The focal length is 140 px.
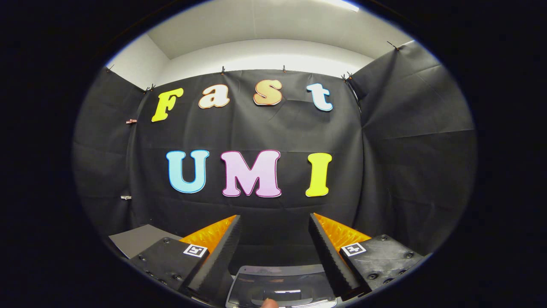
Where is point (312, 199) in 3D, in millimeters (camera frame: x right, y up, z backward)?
(214, -280, -801)

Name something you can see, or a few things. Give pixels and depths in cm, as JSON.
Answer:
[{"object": "black cloth wall", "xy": [265, 128], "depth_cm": 82.9}]

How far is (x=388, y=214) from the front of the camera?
0.57 m

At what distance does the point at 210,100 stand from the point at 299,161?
76.5 cm

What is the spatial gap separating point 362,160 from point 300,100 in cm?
63.0

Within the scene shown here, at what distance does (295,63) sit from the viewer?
936 millimetres

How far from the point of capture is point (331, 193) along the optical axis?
816 millimetres

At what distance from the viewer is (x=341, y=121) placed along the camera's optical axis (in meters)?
0.87

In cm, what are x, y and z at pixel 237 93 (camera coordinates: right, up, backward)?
(-26.8, 51.8, -83.8)

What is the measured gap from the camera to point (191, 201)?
73.1cm

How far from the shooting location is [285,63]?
0.93 m

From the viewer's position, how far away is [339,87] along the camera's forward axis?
909mm

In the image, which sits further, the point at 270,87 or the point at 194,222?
the point at 270,87

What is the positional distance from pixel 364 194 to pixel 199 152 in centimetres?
111.5

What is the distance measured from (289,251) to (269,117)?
1004mm

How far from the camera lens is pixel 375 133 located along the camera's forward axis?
72.4cm
